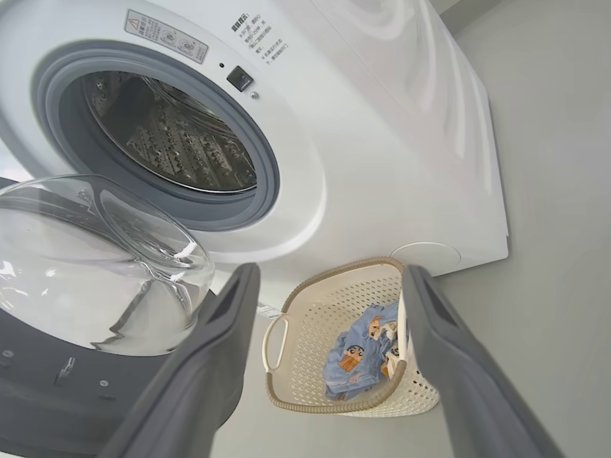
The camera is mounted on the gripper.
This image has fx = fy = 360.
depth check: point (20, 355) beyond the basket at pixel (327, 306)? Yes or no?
No.
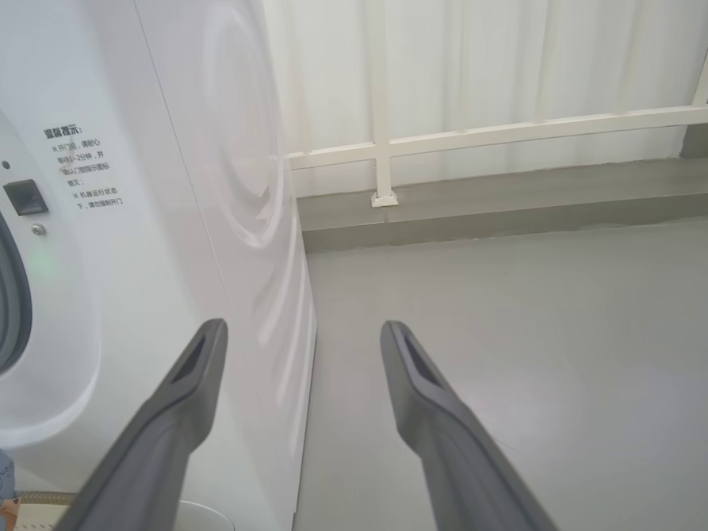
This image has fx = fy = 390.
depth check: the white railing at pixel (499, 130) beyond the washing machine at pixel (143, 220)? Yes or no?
Yes.
